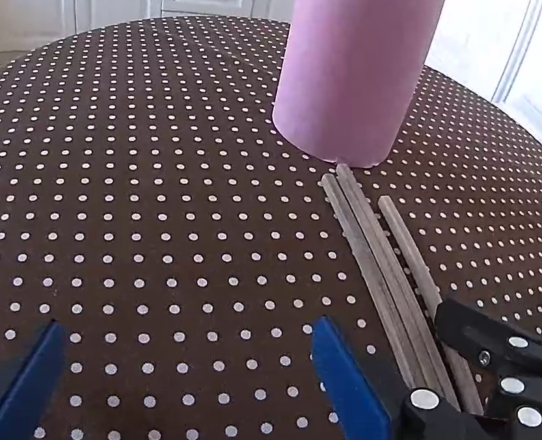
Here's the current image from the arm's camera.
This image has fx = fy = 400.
Prompt: Please give distance of the point at [273, 355] from the point at [0, 305]. In inches, please. Round it.
Response: 4

Prompt: Range to the point at [14, 34]? In inches, please. Round it.
Response: 56

Prompt: How far off is the point at [273, 355] from whoever took this picture? In inches, please. Round it.
Response: 5

Prompt: What distance separates the point at [235, 364] from the point at [27, 208]? In inches, please. Round it.
Response: 4

